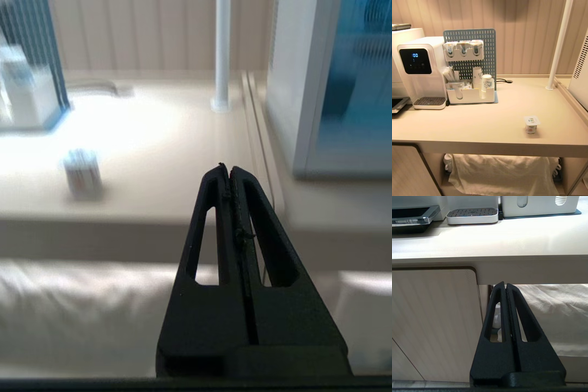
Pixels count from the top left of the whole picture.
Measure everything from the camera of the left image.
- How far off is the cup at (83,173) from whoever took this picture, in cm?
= 53.5
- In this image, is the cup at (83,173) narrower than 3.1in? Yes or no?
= Yes.
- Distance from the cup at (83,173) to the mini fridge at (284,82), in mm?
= 376
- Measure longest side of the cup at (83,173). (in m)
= 0.080
